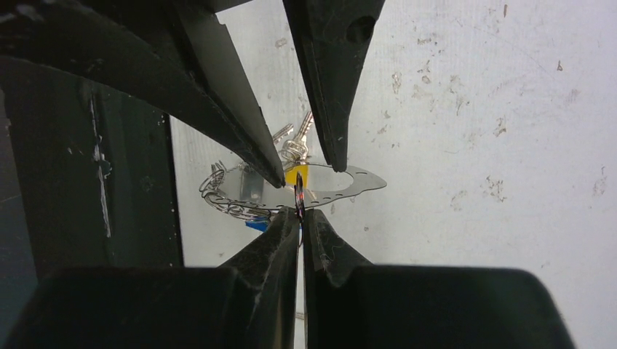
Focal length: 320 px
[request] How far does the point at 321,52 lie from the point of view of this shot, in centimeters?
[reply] 8 cm from the camera.
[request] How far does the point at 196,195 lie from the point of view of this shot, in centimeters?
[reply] 32 cm from the camera.
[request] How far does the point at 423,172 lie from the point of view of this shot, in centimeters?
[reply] 35 cm from the camera.
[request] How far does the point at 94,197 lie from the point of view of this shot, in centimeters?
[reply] 30 cm from the camera.
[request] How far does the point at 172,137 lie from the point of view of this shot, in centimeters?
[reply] 30 cm from the camera.
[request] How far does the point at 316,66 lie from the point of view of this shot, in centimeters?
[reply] 9 cm from the camera.
